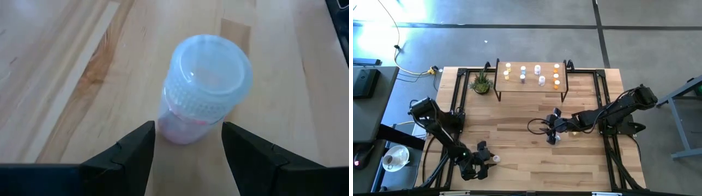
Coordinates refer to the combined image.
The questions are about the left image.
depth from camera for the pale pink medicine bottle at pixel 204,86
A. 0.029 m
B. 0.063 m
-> B.
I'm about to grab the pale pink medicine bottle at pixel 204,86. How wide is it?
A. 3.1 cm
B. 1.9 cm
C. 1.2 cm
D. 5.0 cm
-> A.
